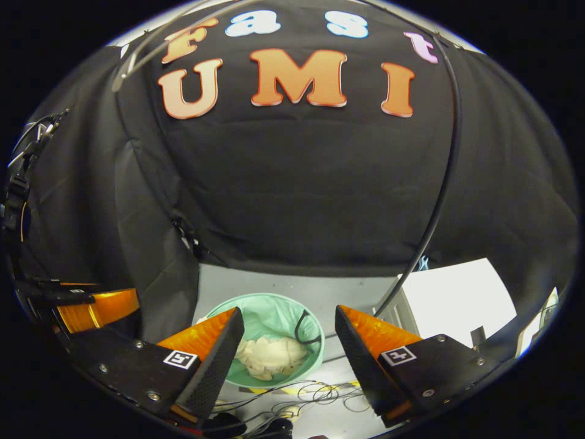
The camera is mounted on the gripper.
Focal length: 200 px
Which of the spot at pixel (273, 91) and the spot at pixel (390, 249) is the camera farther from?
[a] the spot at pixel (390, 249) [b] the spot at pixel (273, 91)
a
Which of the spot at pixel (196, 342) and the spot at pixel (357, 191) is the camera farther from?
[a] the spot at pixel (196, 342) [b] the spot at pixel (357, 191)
b
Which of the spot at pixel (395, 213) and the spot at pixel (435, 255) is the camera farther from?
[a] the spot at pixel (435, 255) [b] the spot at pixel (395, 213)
a
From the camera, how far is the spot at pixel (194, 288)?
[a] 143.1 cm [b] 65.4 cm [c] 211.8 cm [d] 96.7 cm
d
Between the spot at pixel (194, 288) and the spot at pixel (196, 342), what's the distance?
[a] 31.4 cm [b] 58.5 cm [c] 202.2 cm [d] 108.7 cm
d
